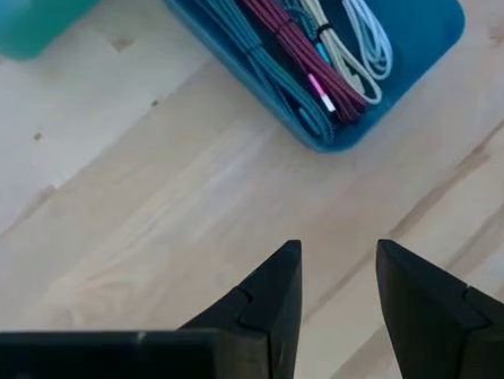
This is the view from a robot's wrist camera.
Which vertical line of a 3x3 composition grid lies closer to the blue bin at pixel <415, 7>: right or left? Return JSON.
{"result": "right"}
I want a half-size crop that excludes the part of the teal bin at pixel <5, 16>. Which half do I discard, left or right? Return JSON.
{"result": "left"}
